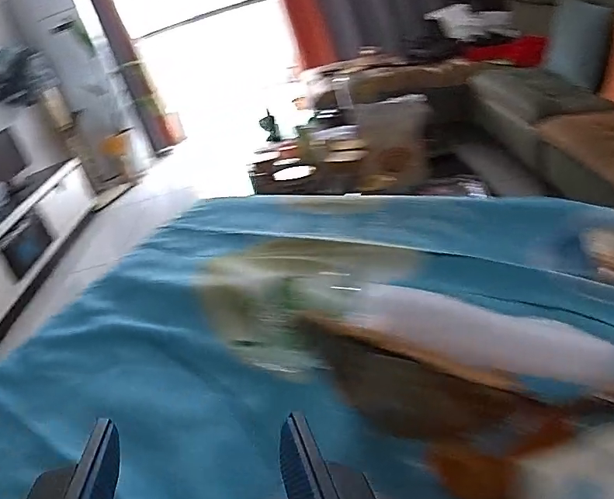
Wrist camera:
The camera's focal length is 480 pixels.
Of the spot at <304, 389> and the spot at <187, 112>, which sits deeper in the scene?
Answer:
The spot at <187, 112>.
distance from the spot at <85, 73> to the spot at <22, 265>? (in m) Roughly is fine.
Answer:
1.7m.
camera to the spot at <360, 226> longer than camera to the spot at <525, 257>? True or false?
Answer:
True.
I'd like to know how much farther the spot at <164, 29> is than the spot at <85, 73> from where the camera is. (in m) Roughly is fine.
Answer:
0.5m.
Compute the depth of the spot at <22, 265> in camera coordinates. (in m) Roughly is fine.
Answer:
2.0m.
